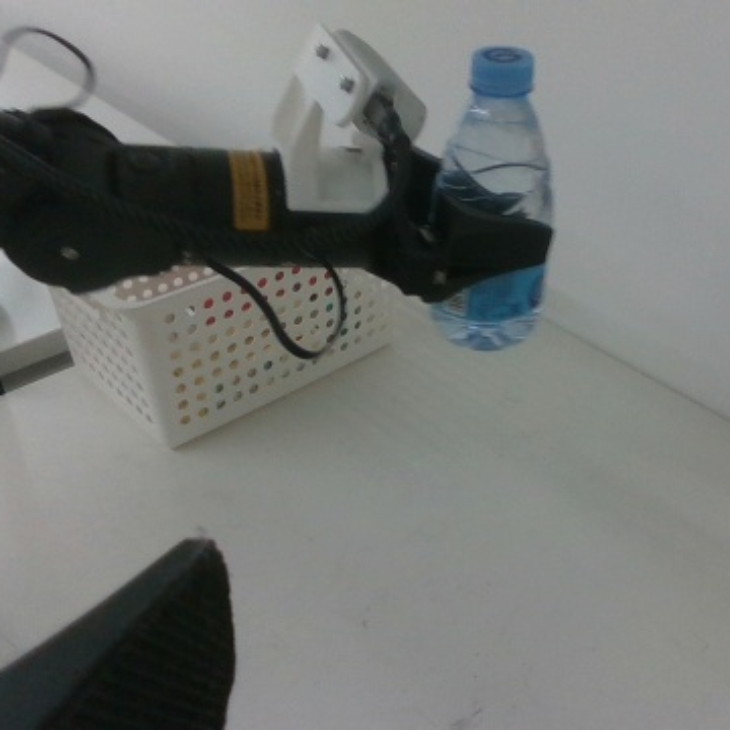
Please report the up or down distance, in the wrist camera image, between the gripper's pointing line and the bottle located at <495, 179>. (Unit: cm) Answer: Up 0.6 cm.
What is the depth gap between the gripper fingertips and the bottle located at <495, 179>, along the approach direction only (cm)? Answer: 34.5 cm.
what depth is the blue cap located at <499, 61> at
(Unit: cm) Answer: 42.9 cm.
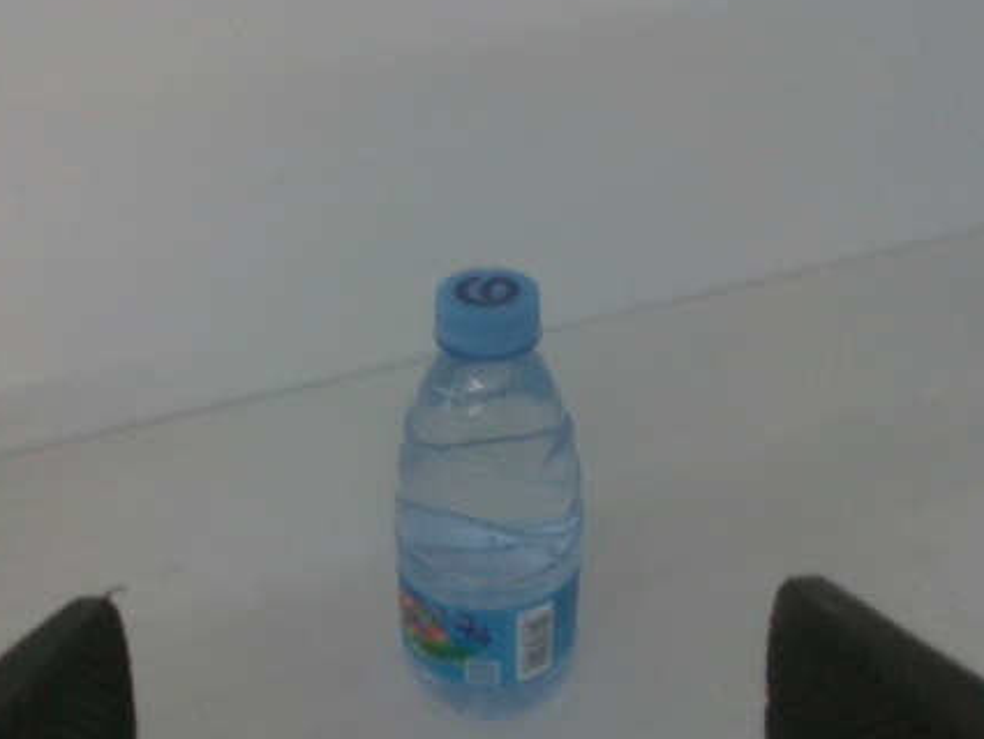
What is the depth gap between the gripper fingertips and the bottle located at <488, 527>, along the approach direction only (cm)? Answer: 18.8 cm.
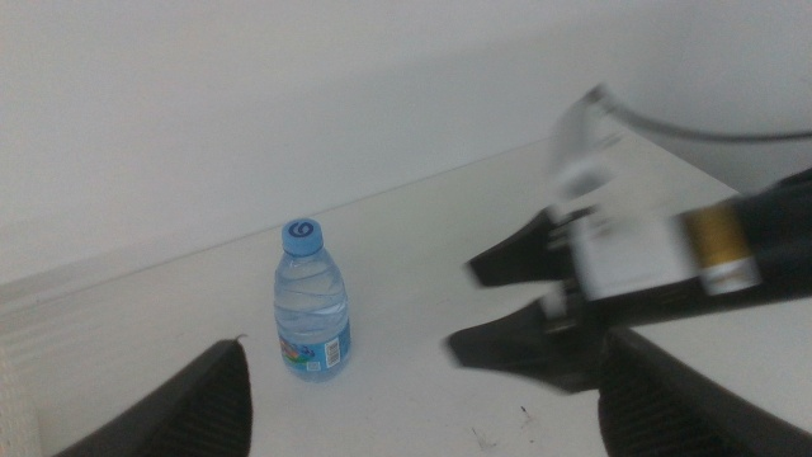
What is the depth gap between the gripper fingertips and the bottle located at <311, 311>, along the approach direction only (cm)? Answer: 31.6 cm.
